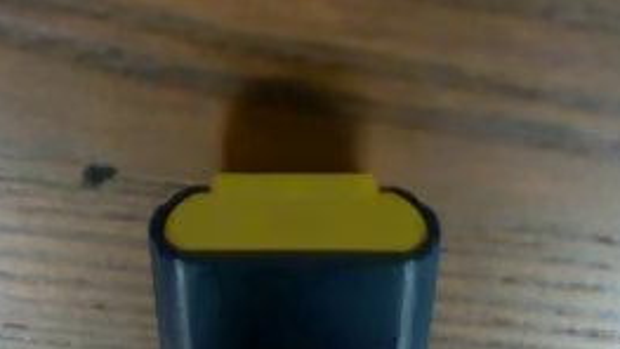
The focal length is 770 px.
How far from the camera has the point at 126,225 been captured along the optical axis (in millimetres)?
77

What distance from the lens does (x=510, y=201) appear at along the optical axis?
7.6cm

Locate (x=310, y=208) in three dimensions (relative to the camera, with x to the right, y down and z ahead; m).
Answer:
(0.000, 0.003, 0.065)

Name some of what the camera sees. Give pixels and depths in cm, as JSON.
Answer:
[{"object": "yellow highlighter", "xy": [293, 347], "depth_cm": 6.3}]

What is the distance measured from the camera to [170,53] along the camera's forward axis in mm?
70

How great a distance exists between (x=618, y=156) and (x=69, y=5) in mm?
53

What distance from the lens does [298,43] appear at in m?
0.070

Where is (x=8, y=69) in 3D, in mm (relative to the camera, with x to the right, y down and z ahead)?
(-28, -9, 71)

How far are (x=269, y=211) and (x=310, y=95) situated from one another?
0.013 m

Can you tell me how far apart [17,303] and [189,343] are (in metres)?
0.028

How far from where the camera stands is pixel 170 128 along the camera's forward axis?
0.073 meters

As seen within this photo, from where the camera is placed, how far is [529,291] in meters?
0.081

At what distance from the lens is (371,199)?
67mm

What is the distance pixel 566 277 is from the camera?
3.15 inches
